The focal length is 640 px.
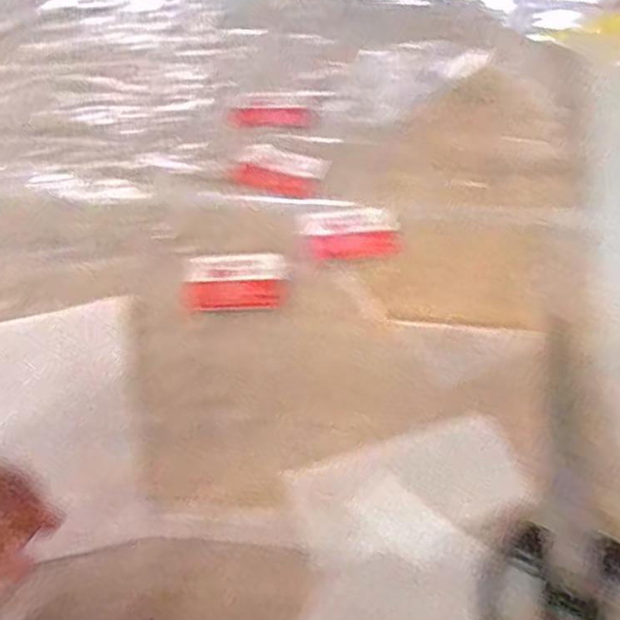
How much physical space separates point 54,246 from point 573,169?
0.323 metres

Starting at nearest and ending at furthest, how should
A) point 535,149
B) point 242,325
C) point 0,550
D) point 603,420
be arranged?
point 0,550 → point 603,420 → point 242,325 → point 535,149

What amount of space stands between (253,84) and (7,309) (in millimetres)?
247

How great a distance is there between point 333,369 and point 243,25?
33.6 cm

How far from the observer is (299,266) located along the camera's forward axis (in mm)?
374

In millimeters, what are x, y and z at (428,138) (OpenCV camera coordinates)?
(82, -118, 443)

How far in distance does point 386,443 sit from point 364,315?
0.073 m

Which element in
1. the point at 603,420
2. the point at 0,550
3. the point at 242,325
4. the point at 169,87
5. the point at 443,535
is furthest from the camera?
the point at 169,87

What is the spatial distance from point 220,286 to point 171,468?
0.110 meters

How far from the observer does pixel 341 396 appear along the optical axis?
12.97 inches

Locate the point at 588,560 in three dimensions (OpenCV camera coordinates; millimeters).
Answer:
(118, 106, 279)

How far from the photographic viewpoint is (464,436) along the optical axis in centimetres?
31.8

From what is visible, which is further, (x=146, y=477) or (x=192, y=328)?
(x=192, y=328)

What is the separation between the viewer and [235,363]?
0.341 m

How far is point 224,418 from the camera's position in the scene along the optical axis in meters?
0.322

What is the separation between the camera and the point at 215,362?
1.117 feet

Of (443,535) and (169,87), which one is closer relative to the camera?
(443,535)

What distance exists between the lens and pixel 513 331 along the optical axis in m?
0.350

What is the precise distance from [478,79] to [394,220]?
0.161 m

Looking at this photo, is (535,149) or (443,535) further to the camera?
(535,149)

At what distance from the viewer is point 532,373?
0.336 m

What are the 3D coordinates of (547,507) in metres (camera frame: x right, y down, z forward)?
(0.106, 0.089, 0.295)

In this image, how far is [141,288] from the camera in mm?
365
